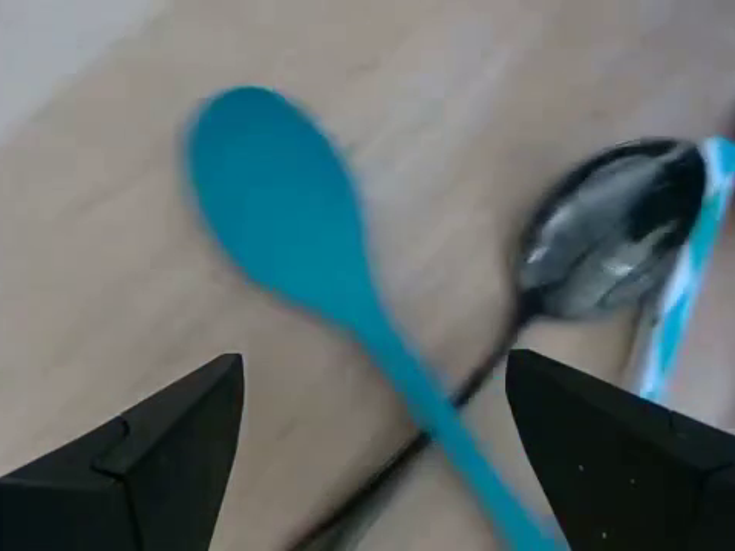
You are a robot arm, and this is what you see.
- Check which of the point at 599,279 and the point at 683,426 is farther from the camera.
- Between the point at 599,279 and the point at 683,426, the greater distance from the camera belongs to the point at 599,279.
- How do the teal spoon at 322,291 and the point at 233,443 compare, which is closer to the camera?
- In this photo, of the teal spoon at 322,291 and the point at 233,443, the one closer to the camera is the point at 233,443.
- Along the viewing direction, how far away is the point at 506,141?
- The point at 506,141 has a depth from the camera of 14.2 centimeters.
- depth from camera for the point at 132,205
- From the lens, the point at 132,205 is about 11.6 centimeters away.
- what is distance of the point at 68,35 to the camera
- From the lens, the point at 68,35 is about 11.4 centimeters away.
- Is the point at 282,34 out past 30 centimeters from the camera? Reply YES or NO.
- NO
